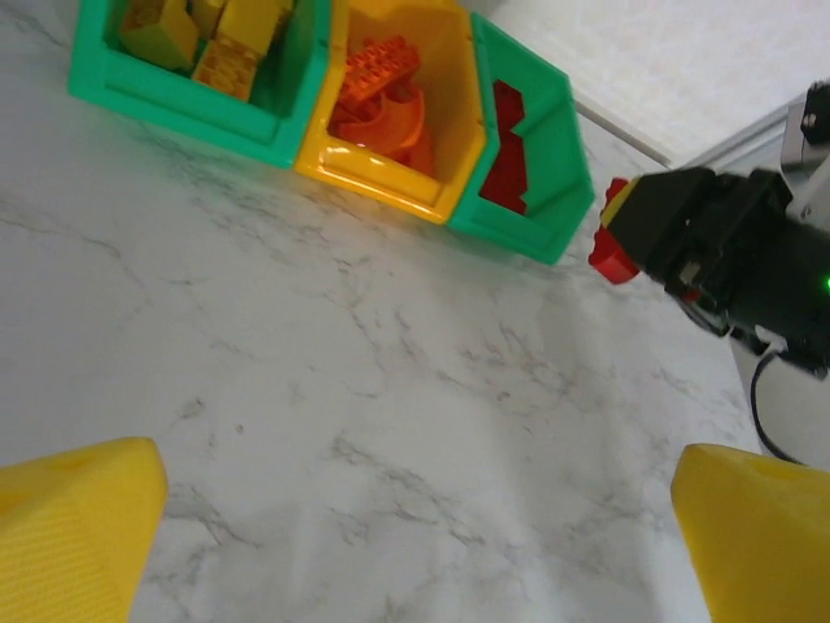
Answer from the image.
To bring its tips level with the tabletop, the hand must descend 19.8 centimeters.
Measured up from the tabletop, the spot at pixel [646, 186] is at 16.6 centimeters.
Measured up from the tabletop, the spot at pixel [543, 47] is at 3.0 centimeters.
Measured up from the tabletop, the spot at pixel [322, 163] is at 3.7 centimeters.
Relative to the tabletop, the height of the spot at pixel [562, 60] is 2.9 centimeters.
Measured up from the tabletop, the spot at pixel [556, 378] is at 0.0 centimeters.
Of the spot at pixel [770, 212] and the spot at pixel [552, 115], the spot at pixel [552, 115] is lower.
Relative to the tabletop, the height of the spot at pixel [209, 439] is 0.0 centimeters.
